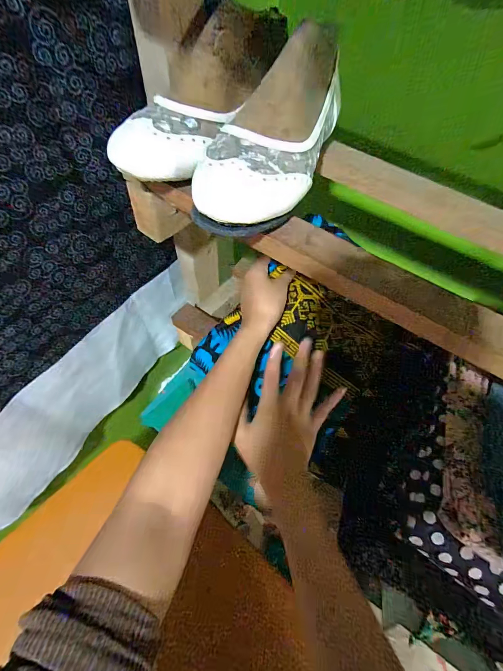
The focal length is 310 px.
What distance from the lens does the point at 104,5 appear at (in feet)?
0.919

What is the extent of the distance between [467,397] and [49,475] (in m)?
0.646

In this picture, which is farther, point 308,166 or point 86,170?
point 86,170

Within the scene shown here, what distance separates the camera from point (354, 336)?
40.6cm

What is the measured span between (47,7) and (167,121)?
0.134 m

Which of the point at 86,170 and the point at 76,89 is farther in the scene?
the point at 86,170

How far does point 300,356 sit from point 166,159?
0.231 m

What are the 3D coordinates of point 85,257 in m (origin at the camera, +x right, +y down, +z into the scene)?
(-0.215, -0.101, 0.399)

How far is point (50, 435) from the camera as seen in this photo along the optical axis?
0.508m

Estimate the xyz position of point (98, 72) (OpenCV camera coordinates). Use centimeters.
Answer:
(-14.8, -25.4, 29.8)

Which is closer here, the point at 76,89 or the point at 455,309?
the point at 455,309

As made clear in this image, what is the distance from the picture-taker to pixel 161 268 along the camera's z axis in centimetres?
55.0

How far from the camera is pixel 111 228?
1.350 feet

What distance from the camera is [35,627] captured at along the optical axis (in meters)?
0.180

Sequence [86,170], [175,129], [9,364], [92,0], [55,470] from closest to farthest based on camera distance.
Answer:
[175,129], [92,0], [86,170], [9,364], [55,470]

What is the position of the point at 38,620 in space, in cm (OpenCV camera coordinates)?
(-12.6, 16.9, 18.3)

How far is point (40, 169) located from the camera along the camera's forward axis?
0.307 meters

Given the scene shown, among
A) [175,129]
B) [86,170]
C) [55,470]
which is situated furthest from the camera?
[55,470]

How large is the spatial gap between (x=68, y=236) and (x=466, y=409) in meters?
0.467

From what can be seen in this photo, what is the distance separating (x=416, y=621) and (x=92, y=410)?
645mm

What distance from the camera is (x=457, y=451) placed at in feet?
0.907

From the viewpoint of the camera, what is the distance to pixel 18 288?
13.59 inches

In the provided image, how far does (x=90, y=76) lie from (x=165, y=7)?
0.095 meters
